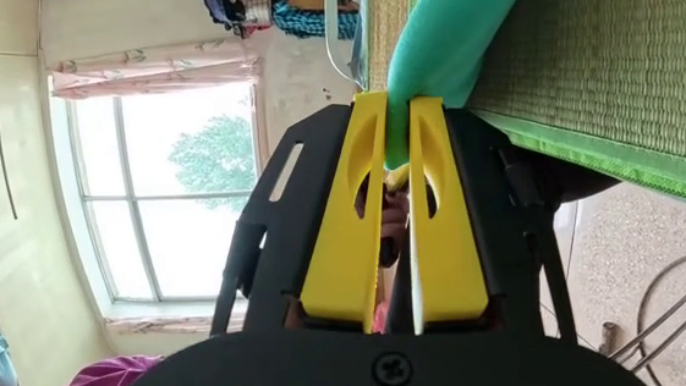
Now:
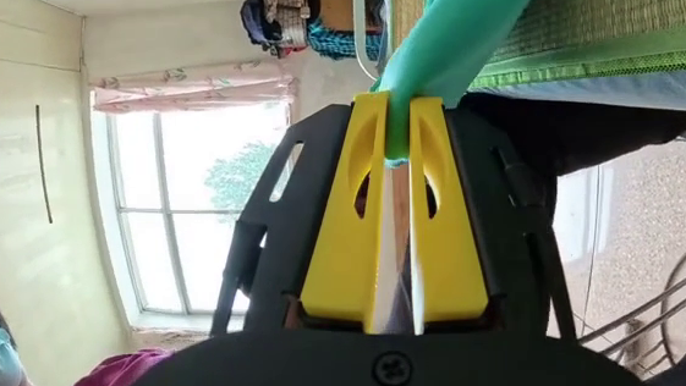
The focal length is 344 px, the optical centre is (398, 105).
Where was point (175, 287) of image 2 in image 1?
[145, 275]
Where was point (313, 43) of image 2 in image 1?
[278, 22]
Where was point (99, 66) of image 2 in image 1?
[57, 49]
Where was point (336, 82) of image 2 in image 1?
[302, 62]
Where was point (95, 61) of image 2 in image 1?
[53, 44]
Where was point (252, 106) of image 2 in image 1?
[215, 87]
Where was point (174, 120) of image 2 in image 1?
[135, 103]
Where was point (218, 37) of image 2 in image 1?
[178, 16]
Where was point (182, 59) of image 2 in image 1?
[142, 39]
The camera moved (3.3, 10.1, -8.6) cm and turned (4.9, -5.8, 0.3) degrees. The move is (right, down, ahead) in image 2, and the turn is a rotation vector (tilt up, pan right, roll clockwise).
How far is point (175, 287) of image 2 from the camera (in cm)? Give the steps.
Same point in image 1: (145, 275)
Lens distortion: too large to triangulate
Depth: about 360.5 cm
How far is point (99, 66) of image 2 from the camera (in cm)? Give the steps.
Same point in image 1: (57, 49)
Lens distortion: too large to triangulate
Depth: about 307.5 cm
